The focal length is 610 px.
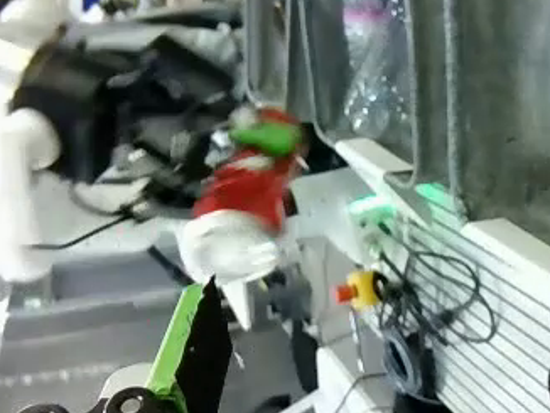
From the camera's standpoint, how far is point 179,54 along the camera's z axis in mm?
371

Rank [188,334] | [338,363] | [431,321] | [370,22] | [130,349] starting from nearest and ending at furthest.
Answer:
[188,334] → [370,22] → [431,321] → [338,363] → [130,349]

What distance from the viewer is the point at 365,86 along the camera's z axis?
0.746m

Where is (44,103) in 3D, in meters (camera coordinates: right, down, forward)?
(-0.153, -0.064, 0.380)

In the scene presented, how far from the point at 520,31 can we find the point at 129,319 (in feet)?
17.070

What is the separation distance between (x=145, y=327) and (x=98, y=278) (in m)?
0.713

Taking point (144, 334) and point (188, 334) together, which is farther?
point (144, 334)

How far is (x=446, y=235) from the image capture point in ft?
3.106

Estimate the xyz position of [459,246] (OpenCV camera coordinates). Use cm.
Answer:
(28.4, 6.6, 91.9)

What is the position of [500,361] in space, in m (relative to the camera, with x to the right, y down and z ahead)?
(0.332, 0.241, 0.863)

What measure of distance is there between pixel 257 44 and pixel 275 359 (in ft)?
11.034

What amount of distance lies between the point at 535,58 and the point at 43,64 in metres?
0.372

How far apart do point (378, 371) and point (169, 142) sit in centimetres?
99.3

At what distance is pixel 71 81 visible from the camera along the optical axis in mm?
381

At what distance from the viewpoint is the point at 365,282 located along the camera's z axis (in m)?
1.202

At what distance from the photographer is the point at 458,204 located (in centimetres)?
47.6

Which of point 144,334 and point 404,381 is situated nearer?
point 404,381

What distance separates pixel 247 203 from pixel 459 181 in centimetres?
20.2

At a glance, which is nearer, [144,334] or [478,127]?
[478,127]

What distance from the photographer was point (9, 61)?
39.8 cm

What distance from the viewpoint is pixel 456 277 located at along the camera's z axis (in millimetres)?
948

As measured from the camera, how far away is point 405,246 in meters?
1.052

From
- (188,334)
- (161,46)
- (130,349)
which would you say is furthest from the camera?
(130,349)
